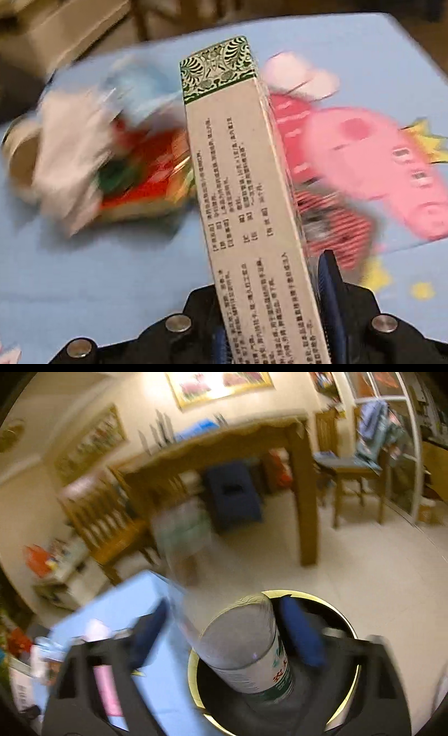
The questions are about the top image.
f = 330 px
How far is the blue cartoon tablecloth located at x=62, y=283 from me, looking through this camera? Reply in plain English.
Looking through the camera, the blue cartoon tablecloth located at x=62, y=283 is about 24.0 cm away.
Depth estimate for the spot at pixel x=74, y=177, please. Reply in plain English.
In this image, the depth of the spot at pixel x=74, y=177 is roughly 23.3 cm.
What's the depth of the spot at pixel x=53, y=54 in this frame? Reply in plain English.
The spot at pixel x=53, y=54 has a depth from the camera of 118.1 cm.
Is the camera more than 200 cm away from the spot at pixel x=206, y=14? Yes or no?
No
